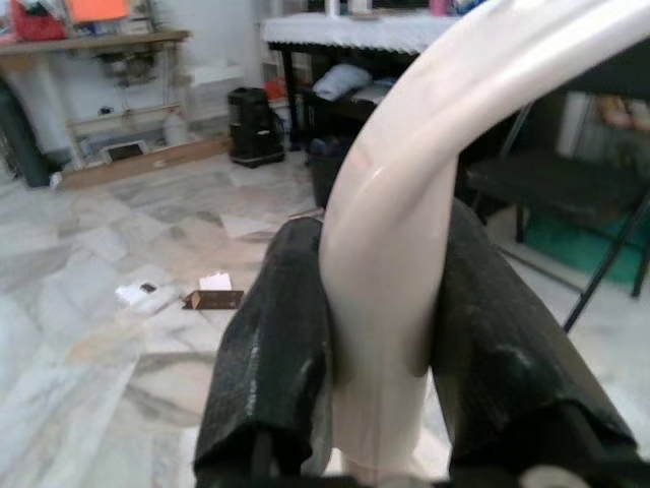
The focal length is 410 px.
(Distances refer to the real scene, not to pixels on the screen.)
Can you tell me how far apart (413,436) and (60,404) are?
1186mm

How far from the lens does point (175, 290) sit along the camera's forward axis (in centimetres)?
137.0

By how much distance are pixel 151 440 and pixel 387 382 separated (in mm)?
1016

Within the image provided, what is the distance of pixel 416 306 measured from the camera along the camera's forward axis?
6.7 centimetres

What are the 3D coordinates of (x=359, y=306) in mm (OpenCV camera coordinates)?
(5, 11, 67)

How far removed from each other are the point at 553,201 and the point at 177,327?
1057mm

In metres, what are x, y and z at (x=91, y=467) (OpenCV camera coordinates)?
(-0.497, 0.488, 0.869)

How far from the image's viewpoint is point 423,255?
63 mm

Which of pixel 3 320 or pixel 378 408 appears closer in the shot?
pixel 378 408

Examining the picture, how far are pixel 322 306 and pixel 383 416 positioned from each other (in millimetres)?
32

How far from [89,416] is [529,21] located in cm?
117.5

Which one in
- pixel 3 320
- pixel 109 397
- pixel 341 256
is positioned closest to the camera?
pixel 341 256

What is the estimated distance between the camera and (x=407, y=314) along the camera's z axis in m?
0.067

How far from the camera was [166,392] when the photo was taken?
1.017m

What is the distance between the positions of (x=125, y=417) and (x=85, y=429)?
85mm

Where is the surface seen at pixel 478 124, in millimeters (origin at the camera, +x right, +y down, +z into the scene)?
(31, -23, 82)

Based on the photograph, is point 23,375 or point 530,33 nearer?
point 530,33

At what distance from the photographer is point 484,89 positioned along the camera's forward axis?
80mm

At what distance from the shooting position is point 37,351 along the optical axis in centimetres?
116.4

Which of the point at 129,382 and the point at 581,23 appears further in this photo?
the point at 129,382

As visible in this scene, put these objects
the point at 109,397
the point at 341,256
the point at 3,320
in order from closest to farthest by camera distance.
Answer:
the point at 341,256
the point at 109,397
the point at 3,320

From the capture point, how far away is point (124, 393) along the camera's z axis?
3.348 ft

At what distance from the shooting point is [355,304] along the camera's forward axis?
0.219 ft
